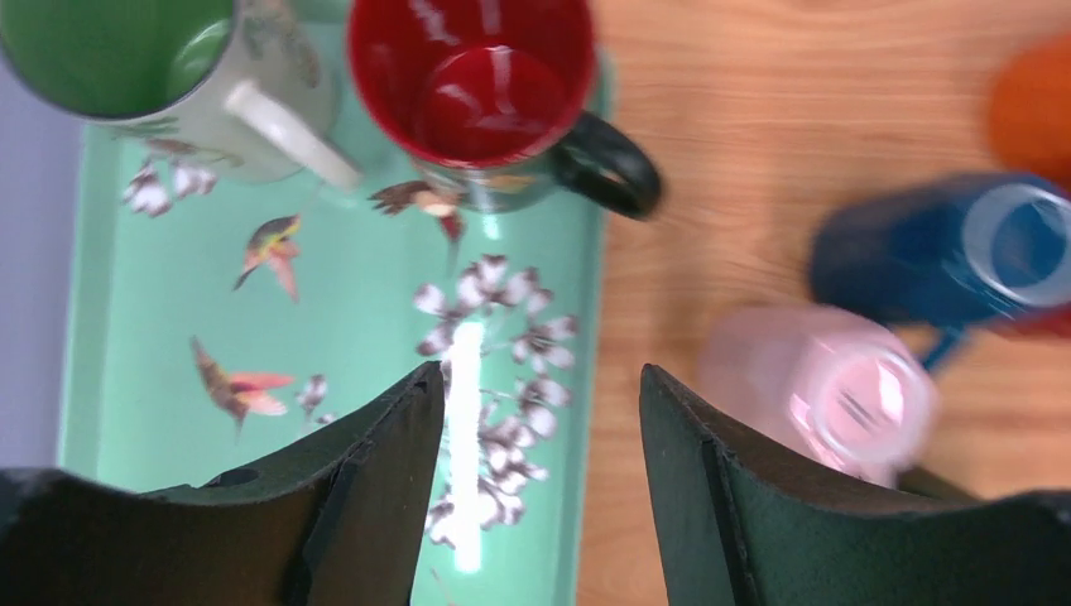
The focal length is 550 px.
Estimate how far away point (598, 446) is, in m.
0.336
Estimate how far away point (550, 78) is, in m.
0.299
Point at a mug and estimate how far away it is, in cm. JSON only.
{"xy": [250, 116], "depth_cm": 24.2}
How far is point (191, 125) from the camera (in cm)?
24.0
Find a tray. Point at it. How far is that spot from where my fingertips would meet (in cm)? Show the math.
Where the fingertips would meet: at (540, 372), depth ≈ 14.9 cm
Tray: at (166, 316), depth ≈ 33.1 cm
Ahead = object depth - fingertip depth = 33.1 - 14.9 = 18.2 cm
Right of the fingertips ≈ -23.1 cm
Down from the fingertips ≈ -1.3 cm
Distance = sqrt(ahead^2 + right^2 + down^2) = sqrt(18.2^2 + (-23.1)^2 + (-1.3)^2) = 29.4 cm
